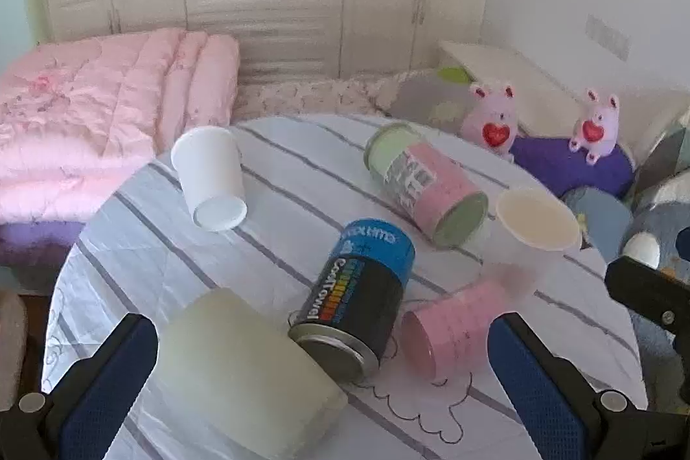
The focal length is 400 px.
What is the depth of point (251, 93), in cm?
155.3
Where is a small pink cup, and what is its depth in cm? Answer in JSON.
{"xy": [445, 332], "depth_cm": 23.8}
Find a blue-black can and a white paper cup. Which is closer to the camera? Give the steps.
Blue-black can: pixel (345, 323), depth: about 23.3 cm
White paper cup: pixel (204, 157), depth: about 36.3 cm
Comparison: 23.3 < 36.3
Closer to the camera: blue-black can
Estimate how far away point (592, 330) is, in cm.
28.6
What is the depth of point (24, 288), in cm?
103.9
